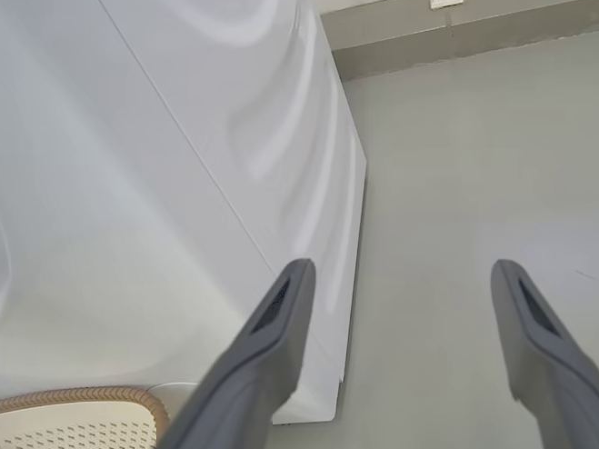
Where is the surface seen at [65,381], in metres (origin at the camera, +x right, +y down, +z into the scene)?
(-0.206, 0.141, 0.438)

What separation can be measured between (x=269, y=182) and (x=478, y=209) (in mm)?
363

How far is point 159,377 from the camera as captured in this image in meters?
0.41

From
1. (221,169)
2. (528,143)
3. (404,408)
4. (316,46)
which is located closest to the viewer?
(221,169)

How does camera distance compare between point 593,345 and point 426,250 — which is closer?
point 593,345

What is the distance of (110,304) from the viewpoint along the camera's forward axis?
332mm

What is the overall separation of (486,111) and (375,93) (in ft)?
0.89

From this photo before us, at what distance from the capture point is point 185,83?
293 mm

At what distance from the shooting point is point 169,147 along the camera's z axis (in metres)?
0.27

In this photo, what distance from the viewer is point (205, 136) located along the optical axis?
0.31 meters

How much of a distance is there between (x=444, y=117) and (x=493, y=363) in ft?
1.67

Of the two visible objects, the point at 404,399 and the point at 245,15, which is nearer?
the point at 245,15

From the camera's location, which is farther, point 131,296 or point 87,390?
point 87,390

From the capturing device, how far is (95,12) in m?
0.23

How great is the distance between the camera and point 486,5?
3.052 ft

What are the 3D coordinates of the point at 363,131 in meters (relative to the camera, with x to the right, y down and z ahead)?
(0.123, -0.182, 0.872)

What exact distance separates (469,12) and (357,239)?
0.64m

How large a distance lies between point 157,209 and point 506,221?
0.48 meters

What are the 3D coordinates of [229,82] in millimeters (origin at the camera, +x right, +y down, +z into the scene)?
(-50, -104, 346)

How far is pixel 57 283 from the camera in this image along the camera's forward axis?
0.32 meters

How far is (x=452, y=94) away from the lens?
2.814 ft

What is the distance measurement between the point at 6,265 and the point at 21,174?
10.4cm

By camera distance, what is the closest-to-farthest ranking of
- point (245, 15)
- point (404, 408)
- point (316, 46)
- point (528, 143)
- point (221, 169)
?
point (221, 169)
point (245, 15)
point (404, 408)
point (316, 46)
point (528, 143)
